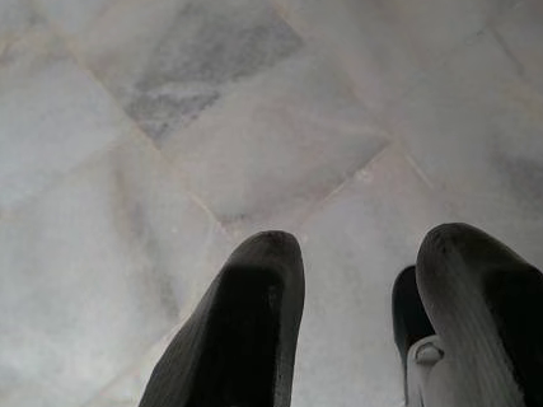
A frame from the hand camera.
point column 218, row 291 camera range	0.074 m.
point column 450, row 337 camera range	0.078 m.
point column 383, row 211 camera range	0.657 m.
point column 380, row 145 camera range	0.668 m.
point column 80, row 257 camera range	0.740 m.
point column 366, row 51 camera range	0.689 m.
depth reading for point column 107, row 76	0.767 m.
